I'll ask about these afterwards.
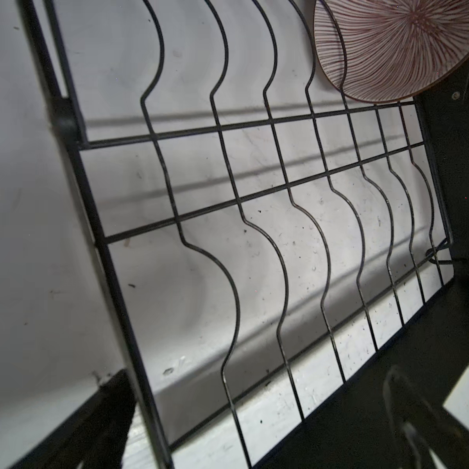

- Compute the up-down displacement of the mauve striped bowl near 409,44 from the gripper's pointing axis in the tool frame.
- up 4.5 in
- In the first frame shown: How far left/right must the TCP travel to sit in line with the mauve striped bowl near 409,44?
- right 4.5 in
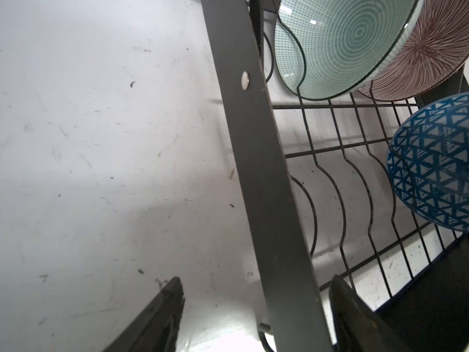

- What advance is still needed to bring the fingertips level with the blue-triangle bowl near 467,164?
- approximately 3.4 in
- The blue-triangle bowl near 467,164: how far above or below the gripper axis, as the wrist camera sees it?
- up 0.7 in
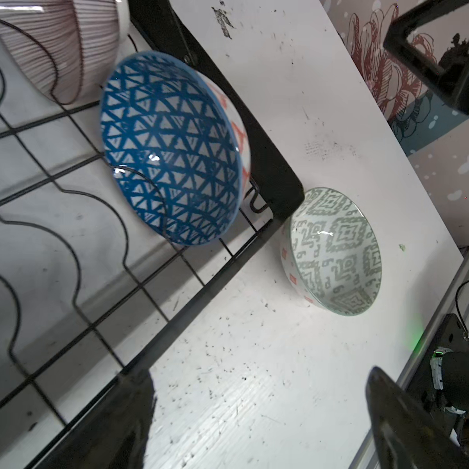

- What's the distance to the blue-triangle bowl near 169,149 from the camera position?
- approximately 8.7 in
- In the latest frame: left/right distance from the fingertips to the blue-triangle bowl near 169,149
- left 2.8 in
